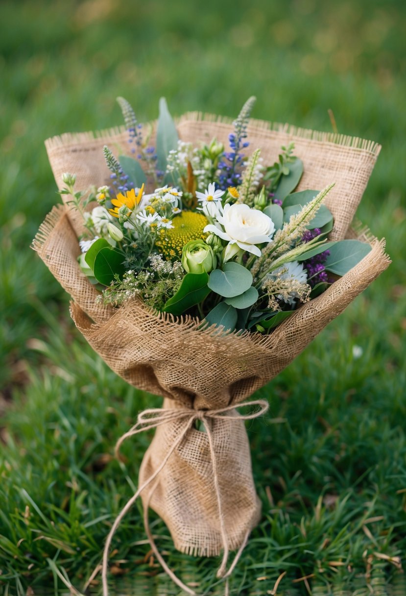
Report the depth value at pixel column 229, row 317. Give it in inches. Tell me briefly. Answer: From the viewpoint of this photo, pixel column 229, row 317 is 28.3in away.
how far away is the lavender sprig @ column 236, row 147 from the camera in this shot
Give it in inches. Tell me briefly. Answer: The camera sees the lavender sprig @ column 236, row 147 at a depth of 30.8in.
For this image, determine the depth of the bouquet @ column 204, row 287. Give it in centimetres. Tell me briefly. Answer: The distance from the camera to the bouquet @ column 204, row 287 is 70.4cm.
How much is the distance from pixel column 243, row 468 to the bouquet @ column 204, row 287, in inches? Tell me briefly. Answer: Measured point to point, pixel column 243, row 468 and the bouquet @ column 204, row 287 are 9.4in apart.
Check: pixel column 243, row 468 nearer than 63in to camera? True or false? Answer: true
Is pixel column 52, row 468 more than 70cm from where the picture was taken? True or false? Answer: true
